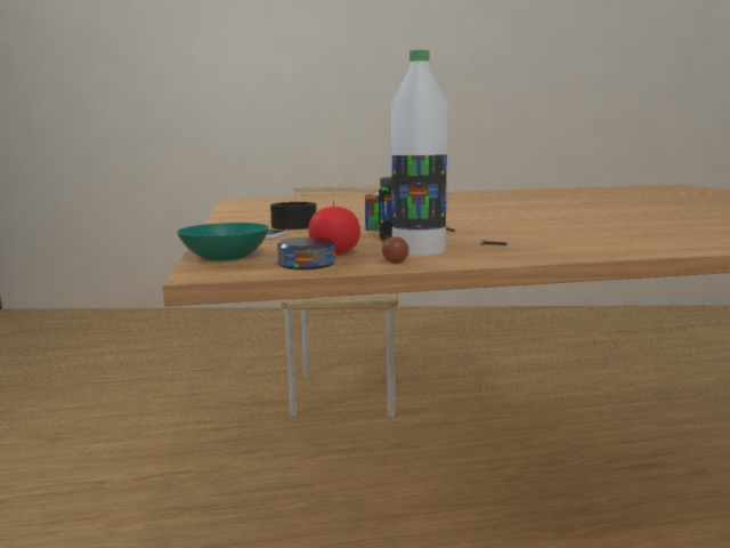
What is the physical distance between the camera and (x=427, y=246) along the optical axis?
954 mm

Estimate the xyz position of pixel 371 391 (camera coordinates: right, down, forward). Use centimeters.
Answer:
(2.7, 49.5, 255.5)

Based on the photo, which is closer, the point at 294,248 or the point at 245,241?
the point at 294,248

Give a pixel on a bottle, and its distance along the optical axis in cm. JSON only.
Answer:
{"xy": [420, 159], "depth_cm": 92.3}

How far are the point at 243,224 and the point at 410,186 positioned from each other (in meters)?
0.29

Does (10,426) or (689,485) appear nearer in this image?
(689,485)

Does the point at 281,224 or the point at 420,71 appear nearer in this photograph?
the point at 420,71

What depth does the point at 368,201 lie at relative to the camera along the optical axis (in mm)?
1201

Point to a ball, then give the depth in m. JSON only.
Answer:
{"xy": [395, 249], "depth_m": 0.873}

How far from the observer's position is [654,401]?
7.906ft

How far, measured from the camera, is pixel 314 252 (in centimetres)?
85.7

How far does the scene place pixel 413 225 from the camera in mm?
947

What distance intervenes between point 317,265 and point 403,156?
222 mm

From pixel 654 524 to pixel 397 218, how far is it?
127.4 cm

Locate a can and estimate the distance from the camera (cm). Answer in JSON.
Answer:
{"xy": [306, 252], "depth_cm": 85.4}

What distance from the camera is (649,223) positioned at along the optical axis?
1247 mm

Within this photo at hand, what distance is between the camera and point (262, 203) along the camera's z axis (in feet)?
5.75

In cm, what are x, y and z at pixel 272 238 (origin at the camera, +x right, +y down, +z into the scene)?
(-17.4, -6.7, 113.1)

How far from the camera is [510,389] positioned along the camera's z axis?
254.2 centimetres

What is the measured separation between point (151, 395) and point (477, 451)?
4.530ft
